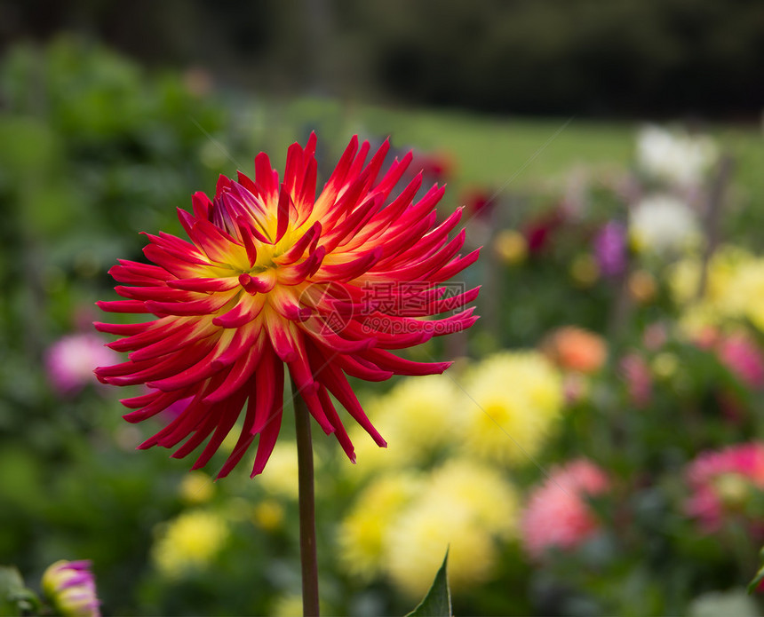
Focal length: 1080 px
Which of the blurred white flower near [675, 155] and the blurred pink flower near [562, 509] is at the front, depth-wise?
blurred pink flower
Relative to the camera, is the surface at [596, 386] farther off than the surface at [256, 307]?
Yes.
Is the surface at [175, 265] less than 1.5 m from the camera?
Yes.
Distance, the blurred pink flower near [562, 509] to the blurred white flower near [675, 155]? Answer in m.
0.89
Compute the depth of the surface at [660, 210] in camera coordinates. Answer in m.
1.85
